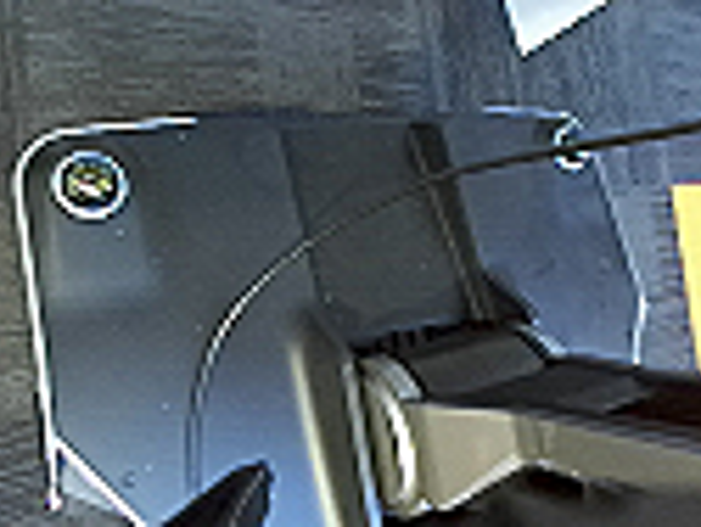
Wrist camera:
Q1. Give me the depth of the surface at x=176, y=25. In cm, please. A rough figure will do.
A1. Approximately 72 cm

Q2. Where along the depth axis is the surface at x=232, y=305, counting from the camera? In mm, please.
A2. Approximately 424 mm

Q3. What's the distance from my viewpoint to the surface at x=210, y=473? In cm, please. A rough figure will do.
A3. Approximately 38 cm

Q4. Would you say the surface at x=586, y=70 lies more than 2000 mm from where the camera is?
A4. No

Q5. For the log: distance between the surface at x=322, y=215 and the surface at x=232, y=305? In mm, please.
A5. Approximately 146 mm

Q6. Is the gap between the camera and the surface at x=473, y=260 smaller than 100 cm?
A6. Yes

